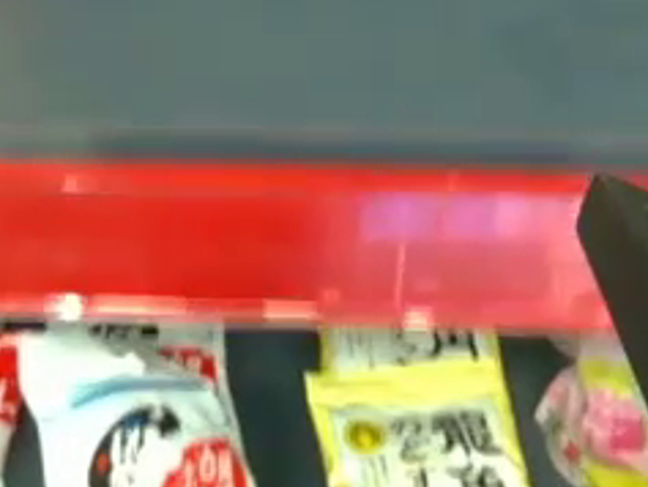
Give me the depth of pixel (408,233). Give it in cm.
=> 21.1 cm.
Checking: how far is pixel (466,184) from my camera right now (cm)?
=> 20.7 cm.
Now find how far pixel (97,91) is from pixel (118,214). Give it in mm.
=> 31 mm.
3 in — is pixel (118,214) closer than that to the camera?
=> No.
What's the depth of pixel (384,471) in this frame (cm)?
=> 57.1 cm.
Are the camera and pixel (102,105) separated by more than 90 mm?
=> Yes.
